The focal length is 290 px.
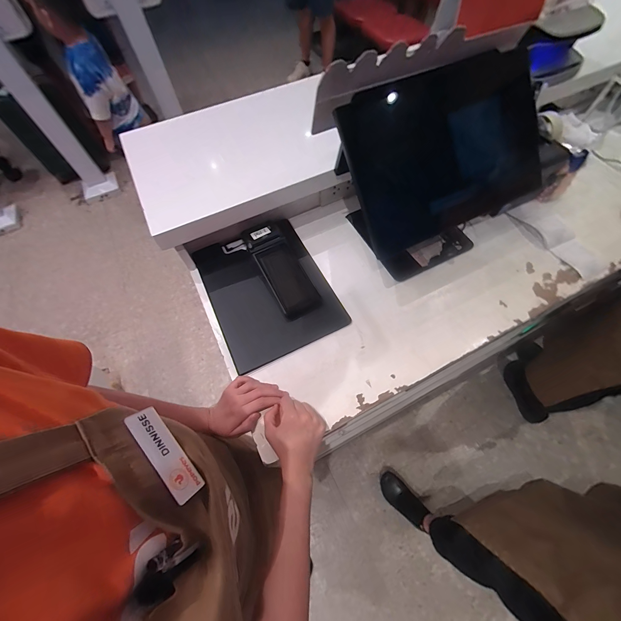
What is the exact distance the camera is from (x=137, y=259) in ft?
5.319

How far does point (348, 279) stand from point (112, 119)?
4.433ft

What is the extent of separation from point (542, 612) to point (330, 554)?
690 millimetres

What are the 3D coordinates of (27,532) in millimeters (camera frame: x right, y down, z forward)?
(-142, 112, 146)

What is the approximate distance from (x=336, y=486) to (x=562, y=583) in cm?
78.4

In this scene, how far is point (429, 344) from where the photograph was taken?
0.552m

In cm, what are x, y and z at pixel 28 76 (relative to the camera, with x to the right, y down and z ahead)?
(-139.7, -116.0, 143.8)

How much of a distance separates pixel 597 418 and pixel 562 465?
0.288 m

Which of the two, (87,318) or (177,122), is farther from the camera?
(87,318)

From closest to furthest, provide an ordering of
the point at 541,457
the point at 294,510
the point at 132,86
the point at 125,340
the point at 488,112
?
1. the point at 294,510
2. the point at 488,112
3. the point at 541,457
4. the point at 125,340
5. the point at 132,86

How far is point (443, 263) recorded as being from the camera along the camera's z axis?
2.089 ft

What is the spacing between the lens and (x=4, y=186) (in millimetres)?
1653

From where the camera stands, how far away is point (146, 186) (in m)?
0.899

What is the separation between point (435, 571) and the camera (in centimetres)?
104.6

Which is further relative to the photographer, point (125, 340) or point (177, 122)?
point (125, 340)

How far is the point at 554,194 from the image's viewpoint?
27.21 inches

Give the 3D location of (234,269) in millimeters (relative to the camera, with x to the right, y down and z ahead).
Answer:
(-166, -90, 633)

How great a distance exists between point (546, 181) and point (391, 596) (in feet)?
4.523

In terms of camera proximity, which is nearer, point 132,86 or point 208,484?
point 208,484

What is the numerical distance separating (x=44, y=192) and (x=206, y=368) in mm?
1401

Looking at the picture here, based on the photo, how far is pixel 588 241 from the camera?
0.637m

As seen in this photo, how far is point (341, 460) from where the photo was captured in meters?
1.213

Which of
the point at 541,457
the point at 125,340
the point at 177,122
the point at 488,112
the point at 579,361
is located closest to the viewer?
the point at 488,112
